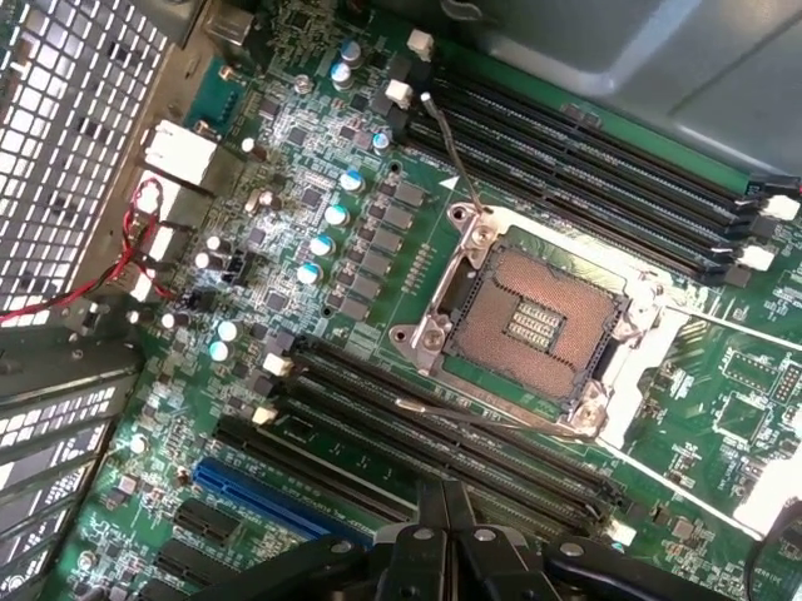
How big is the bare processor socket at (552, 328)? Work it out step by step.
Physical span ≈ 8.7 cm
Edge pixels: (443, 274), (642, 374)
Span in the image = √((642 - 443)² + (374 - 274)²) = 223 px
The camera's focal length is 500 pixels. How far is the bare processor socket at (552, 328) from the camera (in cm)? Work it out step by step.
Distance from the camera = focal length · physical span / span in the image = 500 · 8.7 / 223 = 19.5 cm
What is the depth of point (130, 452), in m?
0.216
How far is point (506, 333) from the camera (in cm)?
20.2
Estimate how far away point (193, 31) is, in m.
0.179
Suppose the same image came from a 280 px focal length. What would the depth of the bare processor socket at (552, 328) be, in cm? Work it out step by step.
Distance from the camera = focal length · physical span / span in the image = 280 · 8.7 / 223 = 10.9 cm
